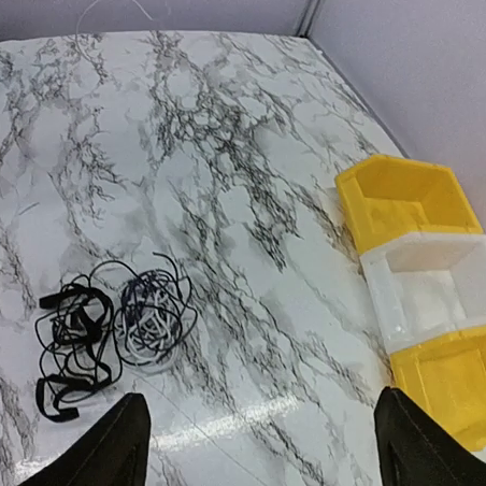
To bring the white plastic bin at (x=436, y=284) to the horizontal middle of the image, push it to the left.
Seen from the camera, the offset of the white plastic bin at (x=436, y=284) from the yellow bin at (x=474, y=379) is 3 cm left, 11 cm up and 7 cm forward.
